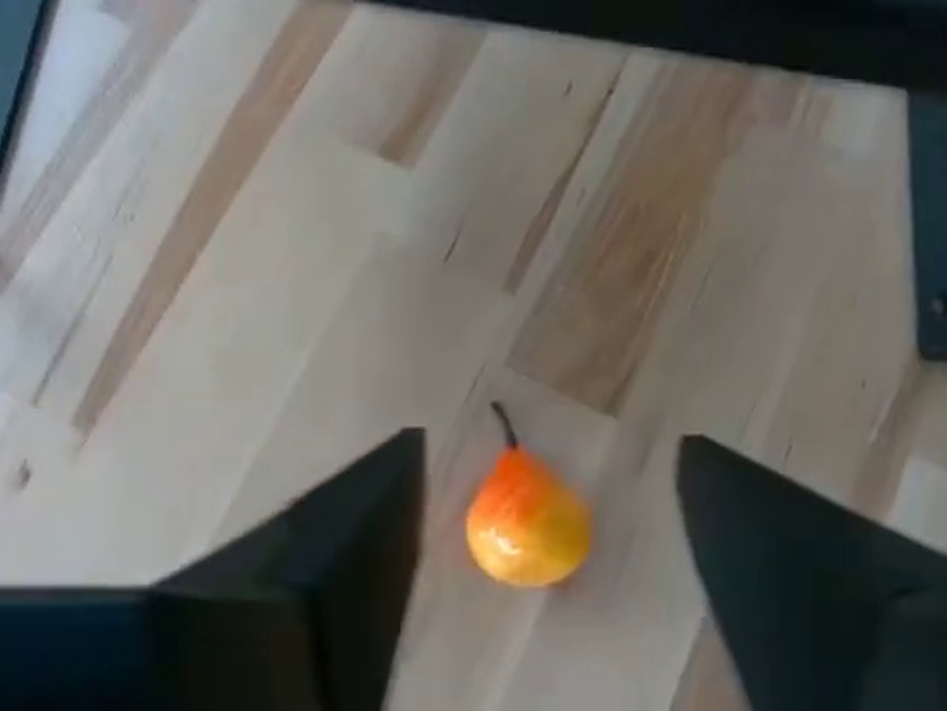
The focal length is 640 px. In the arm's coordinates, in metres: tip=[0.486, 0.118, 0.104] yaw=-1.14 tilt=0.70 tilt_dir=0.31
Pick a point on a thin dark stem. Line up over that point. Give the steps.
Thin dark stem: at (506, 425)
Going straight down, the gripper lands at: (518, 513)
Error right in the image ≈ -0.001 m
Error up in the image ≈ 0.027 m
Image right, in the arm's axes = (cos(yaw), sin(yaw)) = (cos(-1.14), sin(-1.14)) = (0.418, -0.909)
Image up, in the arm's axes = (-sin(yaw), cos(yaw)) = (0.909, 0.418)
Move = error right × image right + error up × image up = -0.001 × (0.418, -0.909) + 0.027 × (0.909, 0.418) = (0.024, 0.012) m
New position = tip + move = (0.486, 0.118) + (0.024, 0.012) = (0.510, 0.130) m
Length of the move = √(0.024² + 0.012²) = 0.027 m
Lined up before moving (within 0.02 m)? 0.027 ≥ 0.02, so no
